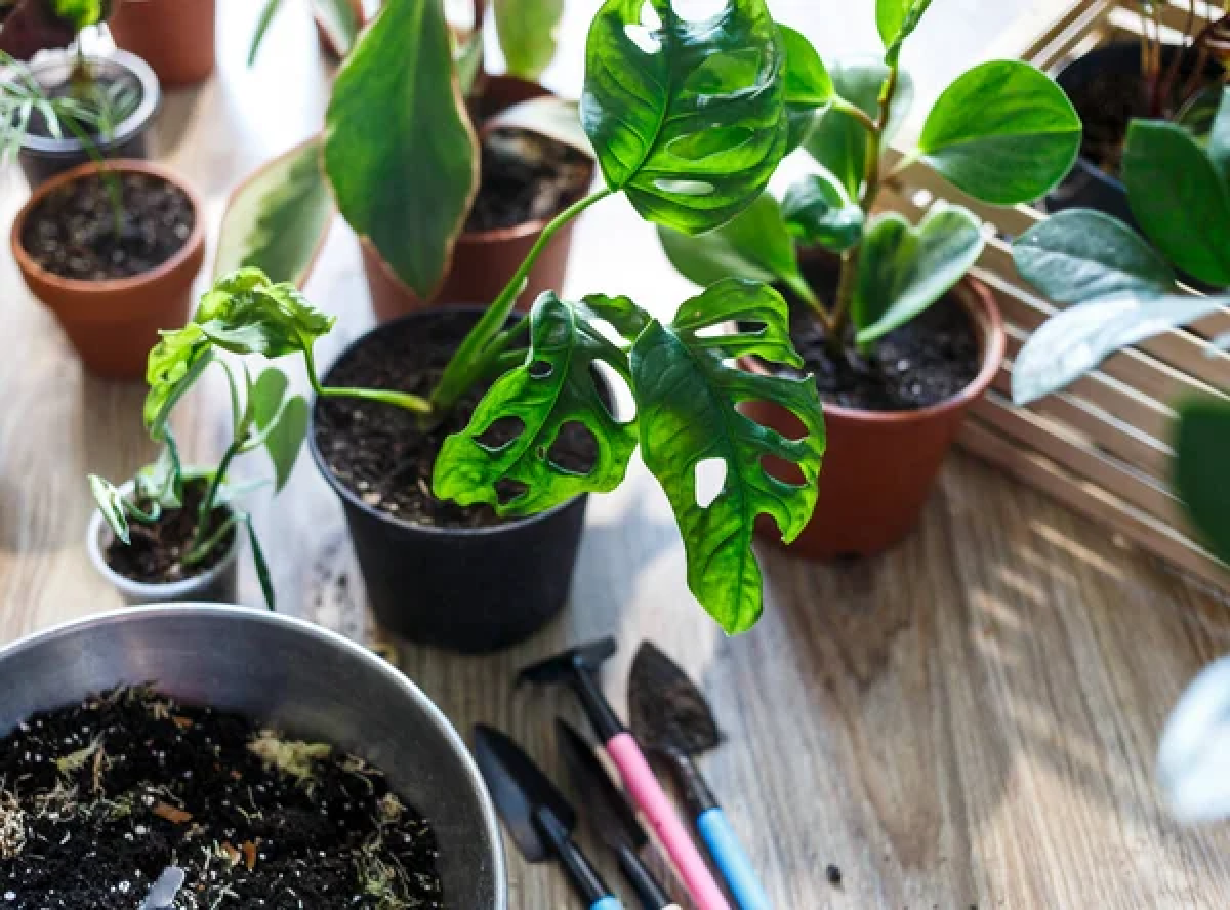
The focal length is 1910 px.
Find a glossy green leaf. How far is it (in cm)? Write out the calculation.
Pixel: (726, 435)
Opposite edges: (714, 287), (739, 632)
Apparent size = sqrt((739 - 714)**2 + (632 - 287)**2) = 346 px
Actual size ~ 13.4 cm
Depth = focal length * actual size / apparent size = 1910 * 13.4 / 346 = 74.0 cm
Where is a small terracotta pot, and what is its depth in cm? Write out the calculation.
Pixel: (882, 453)
Opposite edges: (794, 552), (1001, 318)
Apparent size = sqrt((1001 - 794)**2 + (552 - 318)**2) = 312 px
Actual size ~ 15.1 cm
Depth = focal length * actual size / apparent size = 1910 * 15.1 / 312 = 92.4 cm
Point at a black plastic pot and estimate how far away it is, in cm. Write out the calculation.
Pixel: (456, 562)
Opposite edges: (345, 353), (513, 644)
Apparent size = sqrt((513 - 345)**2 + (644 - 353)**2) = 336 px
Actual size ~ 15.6 cm
Depth = focal length * actual size / apparent size = 1910 * 15.6 / 336 = 88.7 cm
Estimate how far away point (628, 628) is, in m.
0.95
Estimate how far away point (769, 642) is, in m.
0.94
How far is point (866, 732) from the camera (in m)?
0.91
